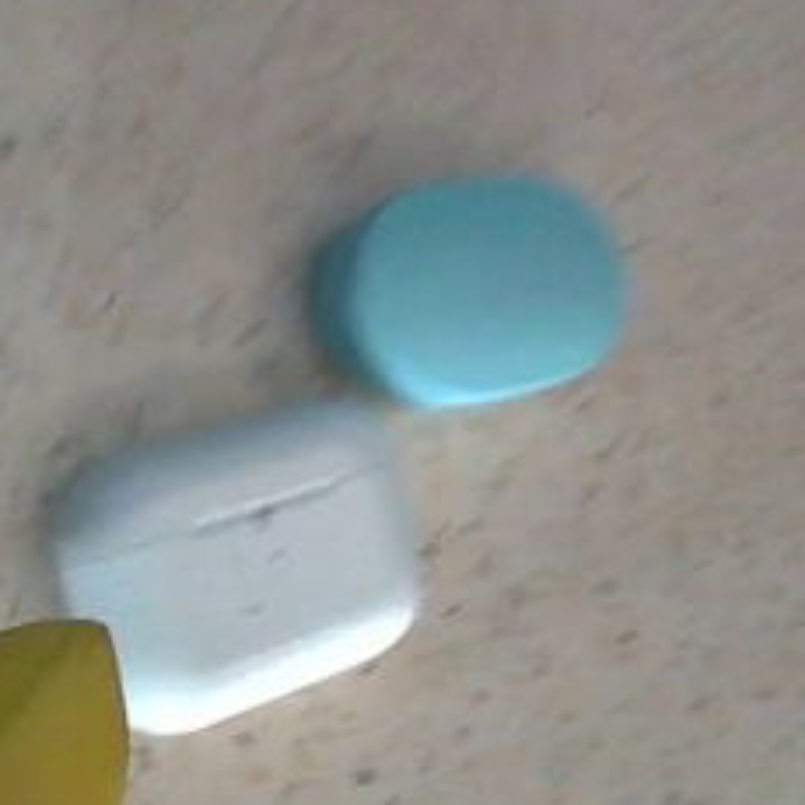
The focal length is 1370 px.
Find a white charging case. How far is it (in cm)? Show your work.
Pixel: (239, 554)
Opposite edges: (203, 436), (280, 695)
Size in pixels = √((280 − 203)² + (695 − 436)²) = 270 px
Actual size ≈ 4.2 cm
Depth = focal length × actual size / size in pixels = 1370 × 4.2 / 270 = 21.3 cm
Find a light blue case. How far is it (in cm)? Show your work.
Pixel: (474, 292)
Opposite edges: (315, 323), (620, 261)
Size in pixels = √((620 − 315)² + (323 − 261)²) = 311 px
Actual size ≈ 6.1 cm
Depth = focal length × actual size / size in pixels = 1370 × 6.1 / 311 = 26.9 cm
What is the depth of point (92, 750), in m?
0.086
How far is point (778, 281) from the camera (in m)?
0.324
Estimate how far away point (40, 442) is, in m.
0.221
